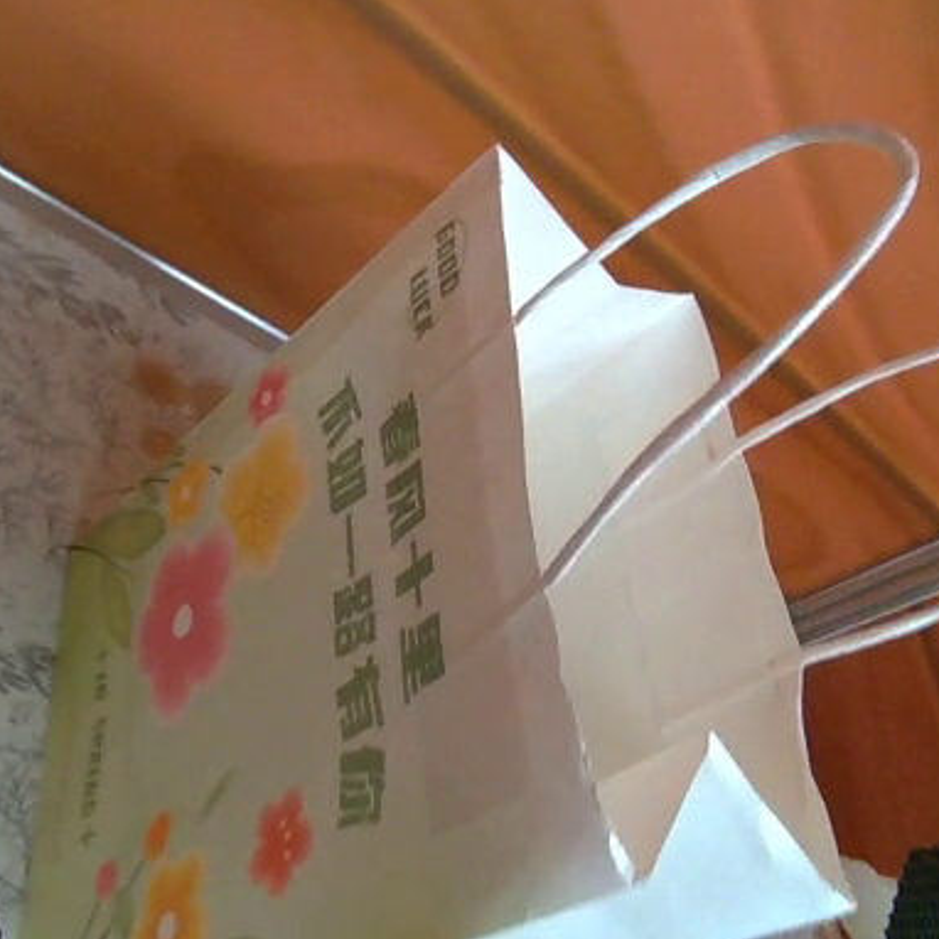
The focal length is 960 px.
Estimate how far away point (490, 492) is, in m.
0.225
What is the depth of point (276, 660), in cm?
28.4
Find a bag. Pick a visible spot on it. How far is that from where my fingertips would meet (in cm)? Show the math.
Where the fingertips would meet: at (443, 893), depth ≈ 9.6 cm
Bag: at (428, 711), depth ≈ 22.5 cm
Forward = object depth - fingertip depth = 22.5 - 9.6 = 12.9 cm
Right of the fingertips ≈ -0.1 cm
Down from the fingertips ≈ 0.2 cm
Distance = √(forward² + right² + down²) = √(12.9² + (-0.1)² + 0.2²) = 12.9 cm
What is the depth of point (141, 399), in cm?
49.6
